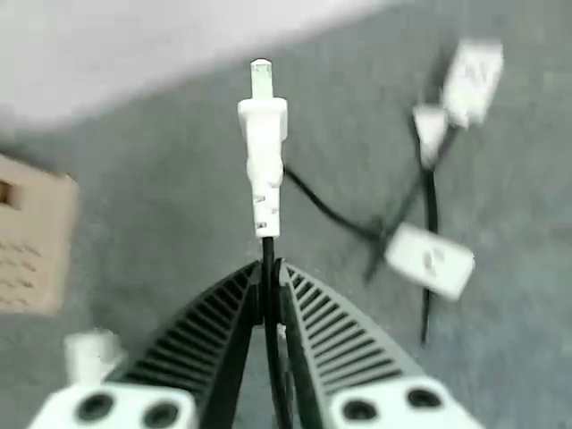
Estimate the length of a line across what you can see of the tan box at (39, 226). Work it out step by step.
Physical size ≈ 14.1 cm
Opposite edges: (39, 169), (39, 313)
Size in pixels = 313 − 169 = 144 px
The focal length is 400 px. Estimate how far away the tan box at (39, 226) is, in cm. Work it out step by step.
Distance = focal length × physical size / size in pixels = 400 × 14.1 / 144 = 39.2 cm
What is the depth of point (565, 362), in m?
0.24
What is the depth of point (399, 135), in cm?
31.2
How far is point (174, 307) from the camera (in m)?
0.34
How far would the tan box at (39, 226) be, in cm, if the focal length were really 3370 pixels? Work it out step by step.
Distance = focal length × physical size / size in pixels = 3370 × 14.1 / 144 = 330.0 cm
